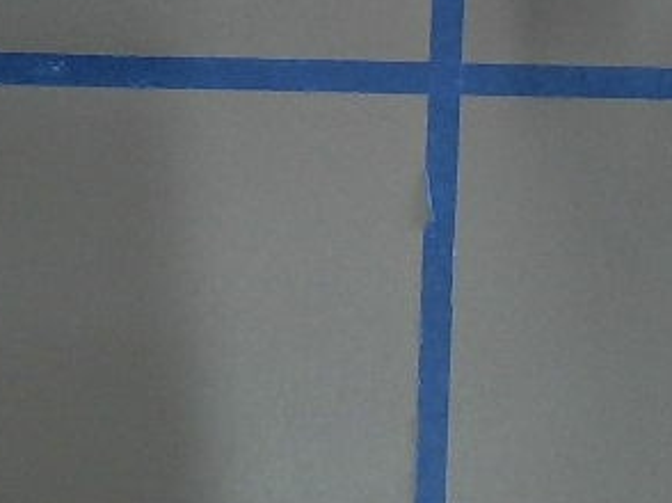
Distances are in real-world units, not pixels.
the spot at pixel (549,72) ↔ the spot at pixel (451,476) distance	131 mm
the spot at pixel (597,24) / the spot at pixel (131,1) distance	143 mm
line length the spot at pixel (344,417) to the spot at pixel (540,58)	128 mm
